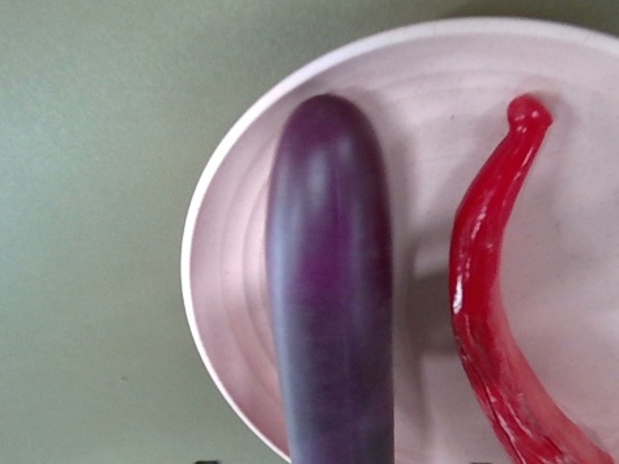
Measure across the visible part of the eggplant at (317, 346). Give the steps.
True size ≈ 3.4 cm
Endpoints: (275, 348), (392, 345)
Size in the image = sqrt((392 - 275)^2 + (348 - 345)^2) = 117 px
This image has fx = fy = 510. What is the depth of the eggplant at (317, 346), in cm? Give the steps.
Distance from the camera = focal length * true size / size in the image = 510 * 3.4 / 117 = 14.8 cm
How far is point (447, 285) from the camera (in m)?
0.175
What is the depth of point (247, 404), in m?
0.204
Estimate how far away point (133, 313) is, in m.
0.223
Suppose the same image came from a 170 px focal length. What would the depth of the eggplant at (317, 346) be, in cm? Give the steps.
Distance from the camera = focal length * true size / size in the image = 170 * 3.4 / 117 = 4.9 cm
